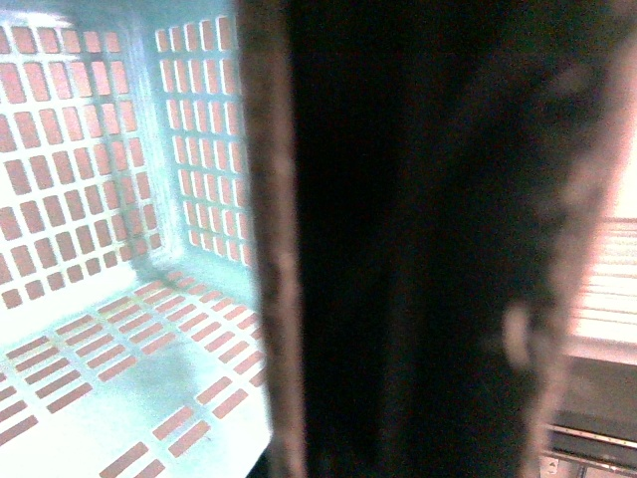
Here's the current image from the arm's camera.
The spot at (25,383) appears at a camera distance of 9.2 inches.
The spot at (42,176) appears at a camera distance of 10.0 inches.
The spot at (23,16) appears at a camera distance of 8.8 inches.
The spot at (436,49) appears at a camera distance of 2.4 inches.
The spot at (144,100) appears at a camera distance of 10.9 inches.
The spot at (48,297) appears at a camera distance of 10.9 inches.
